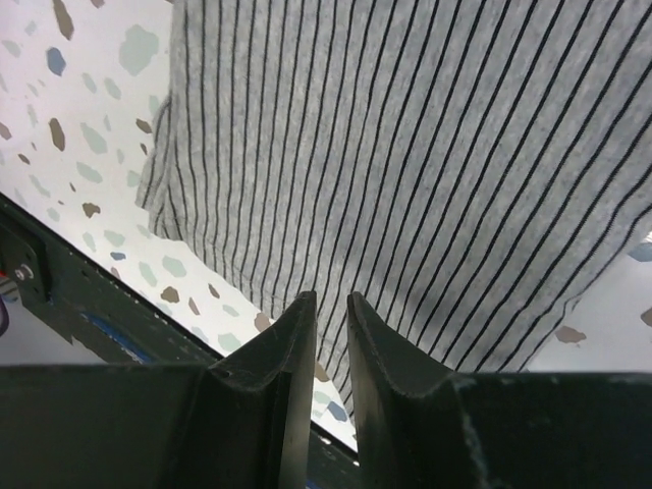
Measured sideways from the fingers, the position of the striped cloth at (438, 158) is 3.6cm right.
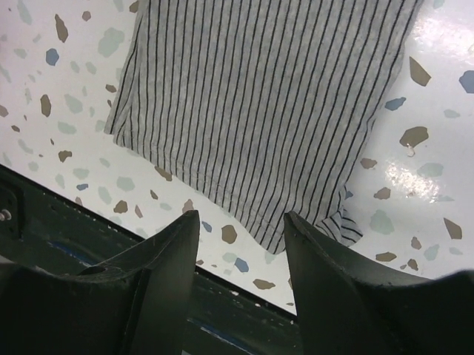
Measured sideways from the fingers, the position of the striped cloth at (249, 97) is 0.6cm right.
